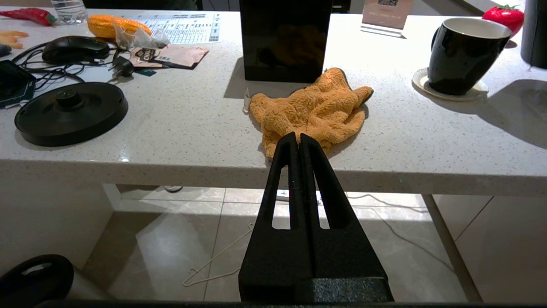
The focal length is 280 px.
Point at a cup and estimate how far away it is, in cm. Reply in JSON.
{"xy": [464, 55], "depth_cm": 41.1}
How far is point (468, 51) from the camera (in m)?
0.405
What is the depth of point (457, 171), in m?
0.342
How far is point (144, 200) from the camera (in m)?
1.390
